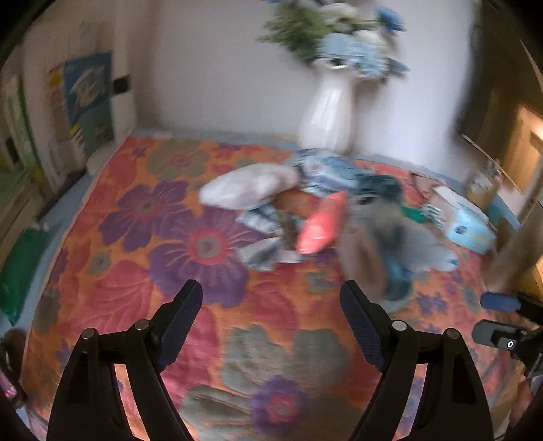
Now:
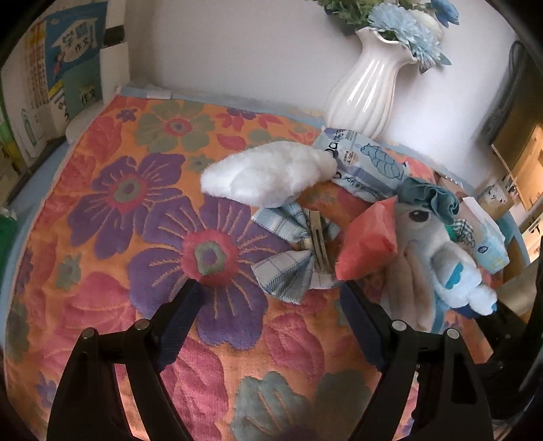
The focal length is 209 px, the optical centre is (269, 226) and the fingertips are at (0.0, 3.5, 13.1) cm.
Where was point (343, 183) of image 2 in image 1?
[312, 190]
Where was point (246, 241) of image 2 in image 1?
[235, 234]
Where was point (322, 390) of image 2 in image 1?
[298, 344]
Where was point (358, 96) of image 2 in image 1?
[323, 117]
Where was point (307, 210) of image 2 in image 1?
[280, 210]
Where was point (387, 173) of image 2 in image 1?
[348, 176]
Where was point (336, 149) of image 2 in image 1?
[303, 164]
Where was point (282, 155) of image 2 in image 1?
[253, 171]
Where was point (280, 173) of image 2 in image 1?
[250, 183]
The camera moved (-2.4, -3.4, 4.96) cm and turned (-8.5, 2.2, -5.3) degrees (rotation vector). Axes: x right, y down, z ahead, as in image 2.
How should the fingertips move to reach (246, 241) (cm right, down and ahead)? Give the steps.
Match in image 1: (235, 234)
Lens distortion: small
Without the rotation = (235, 234) rotated by (8.5, -2.2, 5.3) degrees = (227, 199)
Parallax in y = 199 - 241 = -42 px
Pixels from centre = 199 - 226 = -27 px
Depth = (focal length × move down - pixels from centre × move ahead) / parallax = (209 × (-3.4) - (-27) × 4.96) / (-42) = (-710.6 - (-133.92)) / (-42) = -576.68 / (-42) = 13.7 cm
Right of the camera = (x - centre x) × depth / focal length = (246 - 269) × 13.7 / 209 = -1.5 cm
Down from the camera = (y - centre y) × depth / focal length = (241 - 226) × 13.7 / 209 = 1.0 cm
From the fingertips = (right, down, depth) - fingertips = (-1.5, 1.0, 13.7) - (0.0, 3.5, 13.1) = (-1.5, -2.5, 0.6) cm
Between the fingers? no
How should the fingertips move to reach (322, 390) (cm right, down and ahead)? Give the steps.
Match in image 1: (298, 344)
Lens distortion: too large to triangulate
Estimated depth ≈ 9.4 cm
Right of the camera ≈ 3.2 cm
Down from the camera ≈ 9.9 cm
From the fingertips = (right, down, depth) - fingertips = (3.2, 9.9, 9.4) - (0.0, 3.5, 13.1) = (3.2, 6.4, -3.7) cm
Between the fingers? no
